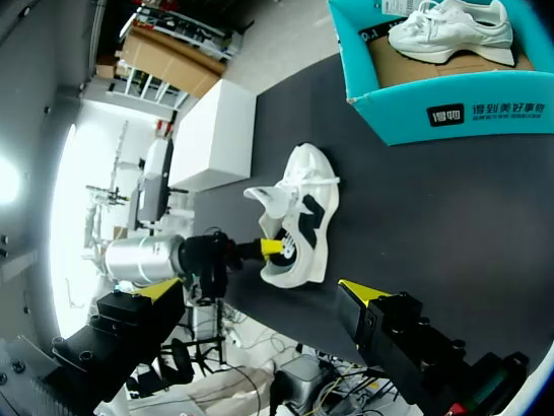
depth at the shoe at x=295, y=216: 15 in.
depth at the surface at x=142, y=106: 150 in.
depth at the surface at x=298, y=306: 17 in.
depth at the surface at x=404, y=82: 12 in.
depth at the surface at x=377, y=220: 14 in.
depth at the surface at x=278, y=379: 36 in.
